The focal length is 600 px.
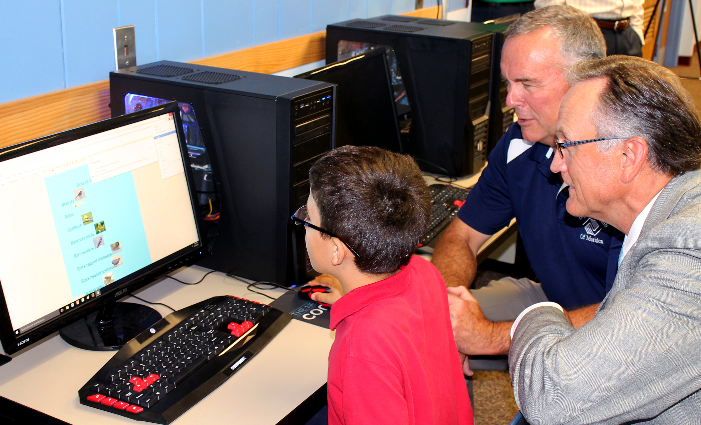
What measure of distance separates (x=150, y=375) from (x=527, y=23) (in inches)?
49.0

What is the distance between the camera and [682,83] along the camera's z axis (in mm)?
1117

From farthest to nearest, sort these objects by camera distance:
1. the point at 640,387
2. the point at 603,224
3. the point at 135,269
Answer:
the point at 603,224 > the point at 135,269 > the point at 640,387

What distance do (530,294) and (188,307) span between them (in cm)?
104

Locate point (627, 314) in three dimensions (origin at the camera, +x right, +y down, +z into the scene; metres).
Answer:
(0.41, 0.15, 0.88)

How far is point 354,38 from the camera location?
2.15 meters

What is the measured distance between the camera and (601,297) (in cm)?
158

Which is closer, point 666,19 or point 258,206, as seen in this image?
point 258,206

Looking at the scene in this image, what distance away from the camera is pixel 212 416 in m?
1.00

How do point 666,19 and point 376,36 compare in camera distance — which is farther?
point 666,19

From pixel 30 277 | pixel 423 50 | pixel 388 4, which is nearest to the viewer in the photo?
pixel 30 277

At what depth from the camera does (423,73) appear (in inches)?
81.4

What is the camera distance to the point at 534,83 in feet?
5.10

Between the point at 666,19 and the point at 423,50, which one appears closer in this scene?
the point at 423,50

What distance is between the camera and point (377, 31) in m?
2.11

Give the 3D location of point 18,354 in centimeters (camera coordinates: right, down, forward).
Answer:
(-65, 28, 117)

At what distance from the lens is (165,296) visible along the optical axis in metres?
1.39

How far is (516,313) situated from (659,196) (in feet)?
2.55

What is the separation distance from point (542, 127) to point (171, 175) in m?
0.94

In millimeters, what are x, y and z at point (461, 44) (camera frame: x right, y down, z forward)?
(365, -552, 1966)

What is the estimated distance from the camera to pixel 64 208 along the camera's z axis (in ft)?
3.63

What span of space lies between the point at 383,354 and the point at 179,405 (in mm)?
370

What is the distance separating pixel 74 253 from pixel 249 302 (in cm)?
36
